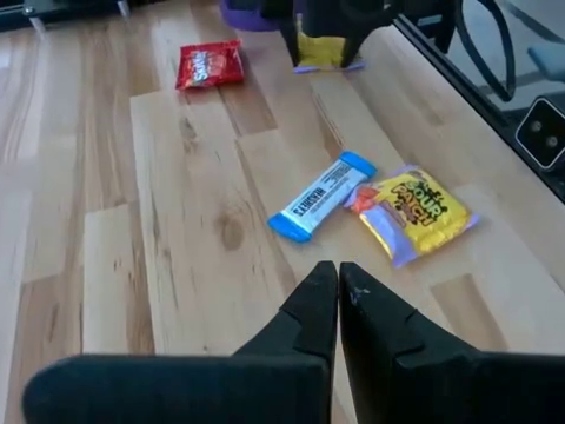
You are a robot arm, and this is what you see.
Need the closer of point x=363, y=311 and point x=353, y=189 to the camera.
point x=363, y=311

Need the closer of point x=144, y=313 and point x=279, y=333 to the camera.
point x=279, y=333

Need the closer of point x=393, y=401 and point x=233, y=31 to the camera.
point x=393, y=401

What's the distance from my viewpoint to point x=139, y=216, in millimeters? Digits only.
309

Could you work out the distance between point x=353, y=189 and point x=139, y=216, in millimeters? Digits only.
171

Find the real distance, not the image one, between point x=363, y=311 and point x=393, y=401. In millimeters, please. Digits only.
18

I'm wondering how far point x=144, y=313 is from point x=233, y=31. In millimeters, please. Digits only.
357

